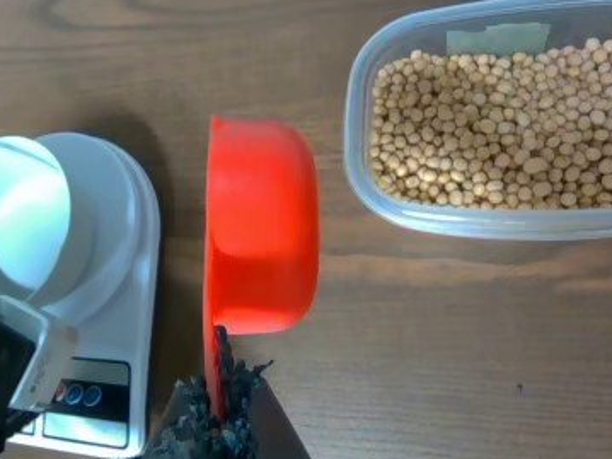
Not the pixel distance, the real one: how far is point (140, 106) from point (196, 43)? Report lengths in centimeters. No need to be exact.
7 cm
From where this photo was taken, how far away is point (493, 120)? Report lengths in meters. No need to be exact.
0.30 m
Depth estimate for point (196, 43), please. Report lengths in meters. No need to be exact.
0.42 m
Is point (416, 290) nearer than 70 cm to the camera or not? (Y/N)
Y
